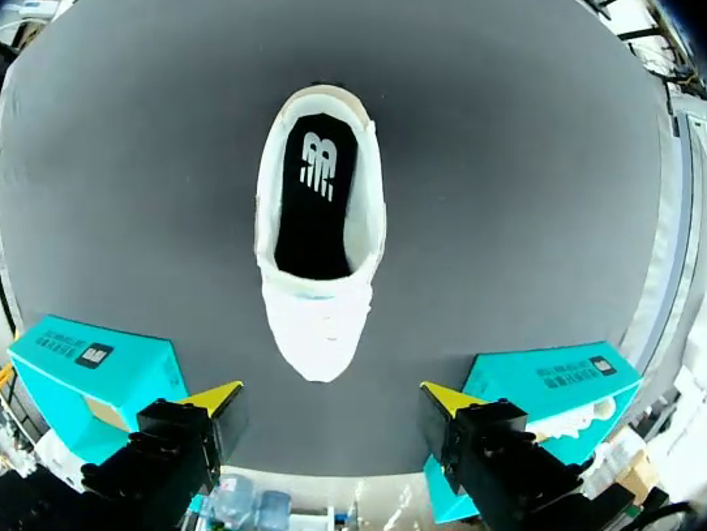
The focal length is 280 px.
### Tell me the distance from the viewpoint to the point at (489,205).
285 mm

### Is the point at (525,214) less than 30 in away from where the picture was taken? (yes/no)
yes

